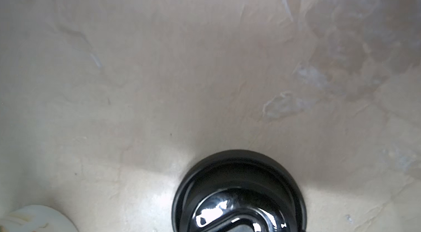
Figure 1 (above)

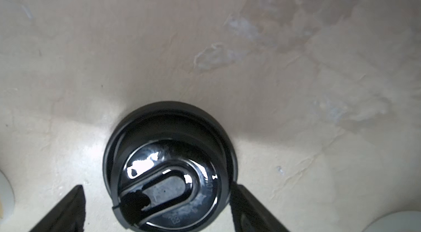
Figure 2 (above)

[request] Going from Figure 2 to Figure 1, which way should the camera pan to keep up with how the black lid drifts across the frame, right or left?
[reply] right
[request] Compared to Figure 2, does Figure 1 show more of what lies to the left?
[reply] yes
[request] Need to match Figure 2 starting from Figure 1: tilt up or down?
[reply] down
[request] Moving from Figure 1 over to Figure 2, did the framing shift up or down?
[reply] down
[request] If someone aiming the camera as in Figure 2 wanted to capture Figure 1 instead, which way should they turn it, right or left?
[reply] left
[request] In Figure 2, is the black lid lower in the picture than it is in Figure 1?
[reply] no
